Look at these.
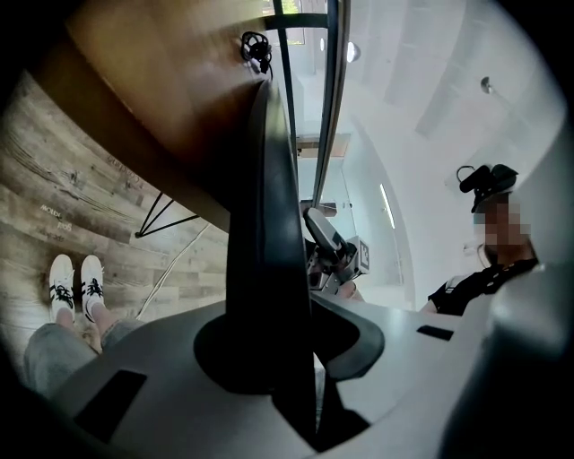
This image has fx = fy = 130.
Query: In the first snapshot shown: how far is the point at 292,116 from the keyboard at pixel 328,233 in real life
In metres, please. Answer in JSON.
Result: {"result_m": 0.70}
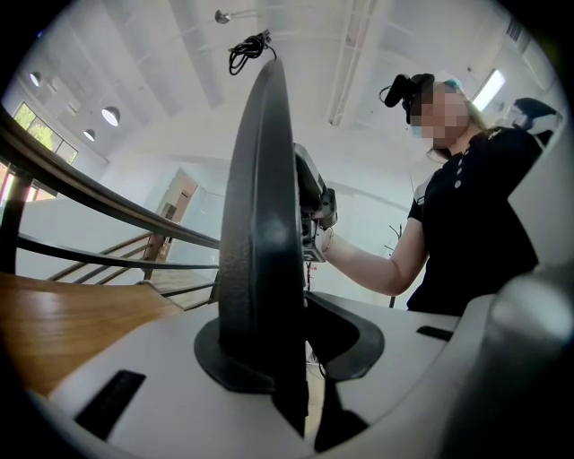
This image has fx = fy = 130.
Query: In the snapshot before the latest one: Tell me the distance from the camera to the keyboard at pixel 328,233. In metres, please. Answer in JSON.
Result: {"result_m": 0.21}
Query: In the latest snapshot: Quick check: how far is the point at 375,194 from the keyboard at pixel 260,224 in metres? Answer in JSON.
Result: {"result_m": 2.18}
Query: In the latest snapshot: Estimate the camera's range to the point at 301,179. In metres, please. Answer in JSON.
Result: {"result_m": 0.18}
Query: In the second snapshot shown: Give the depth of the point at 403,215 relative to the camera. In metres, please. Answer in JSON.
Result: {"result_m": 1.63}
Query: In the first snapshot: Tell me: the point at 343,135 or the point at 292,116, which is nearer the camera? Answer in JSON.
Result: {"result": "point at 292,116"}
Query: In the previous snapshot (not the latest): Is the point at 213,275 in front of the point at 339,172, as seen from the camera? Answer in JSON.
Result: {"result": true}
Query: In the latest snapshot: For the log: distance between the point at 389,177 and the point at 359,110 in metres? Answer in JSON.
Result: {"result_m": 1.32}
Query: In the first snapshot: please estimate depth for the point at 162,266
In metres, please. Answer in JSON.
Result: {"result_m": 0.64}
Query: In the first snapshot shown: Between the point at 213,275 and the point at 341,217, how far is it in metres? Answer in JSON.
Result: {"result_m": 3.51}
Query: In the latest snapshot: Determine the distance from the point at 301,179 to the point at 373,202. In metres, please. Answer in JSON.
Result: {"result_m": 2.02}
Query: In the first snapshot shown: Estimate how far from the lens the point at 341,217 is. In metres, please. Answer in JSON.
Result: {"result_m": 3.71}
